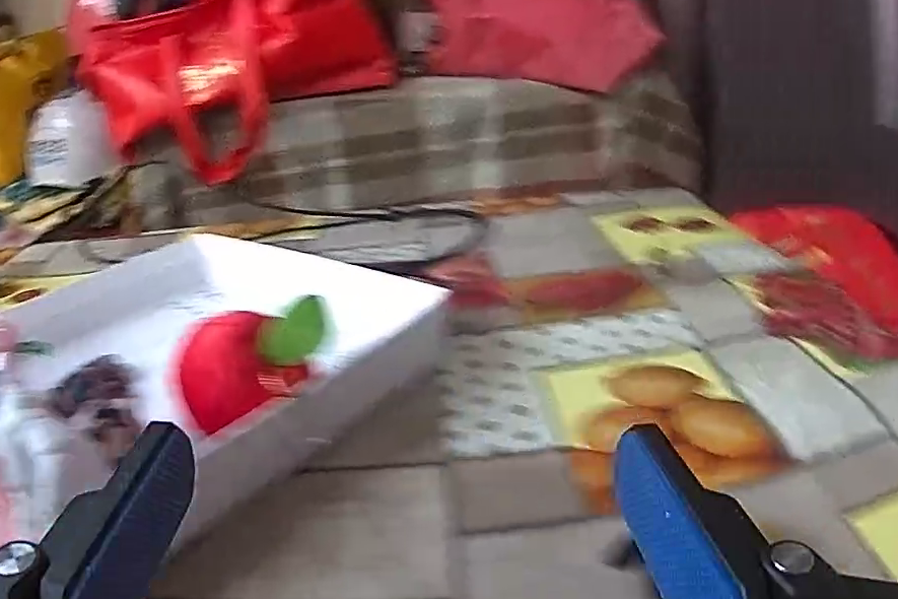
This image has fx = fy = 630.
**If the red plush apple were slid sideways to the farther side edge of the photo, which edge would it reach, left or right?**
Right.

**Would cropping away the right half of this picture keep the red plush apple in view?**
Yes.

